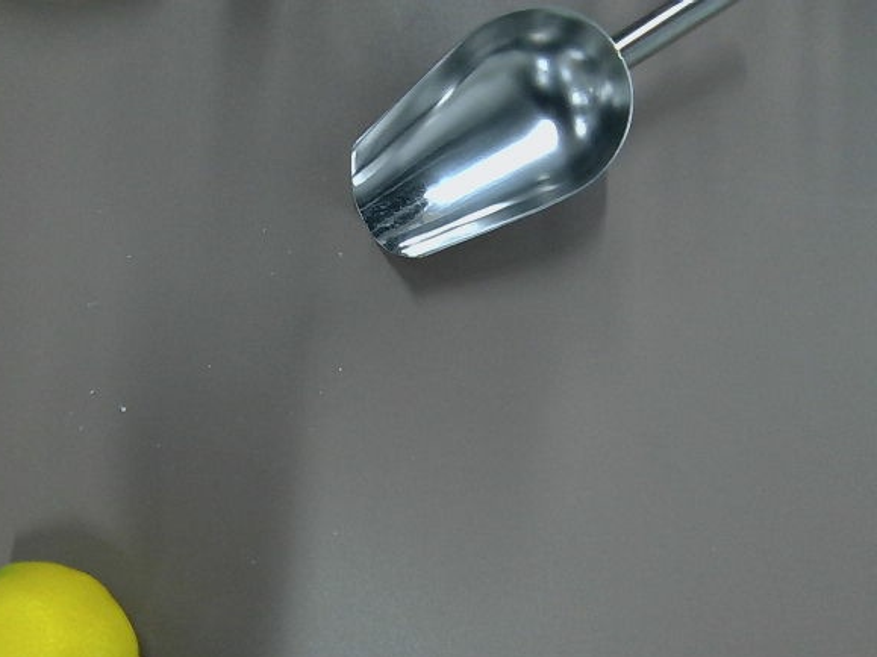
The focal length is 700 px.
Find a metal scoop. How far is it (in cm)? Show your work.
Location: (491, 135)
Edge pixels: (478, 29), (600, 174)
Apparent span = √((600 - 478)² + (174 - 29)²) = 189 px
Physical span ≈ 9.5 cm
Distance = focal length × physical span / apparent span = 700 × 9.5 / 189 = 35.2 cm
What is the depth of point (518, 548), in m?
0.365
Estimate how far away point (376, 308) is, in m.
0.375
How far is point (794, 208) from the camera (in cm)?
37.4
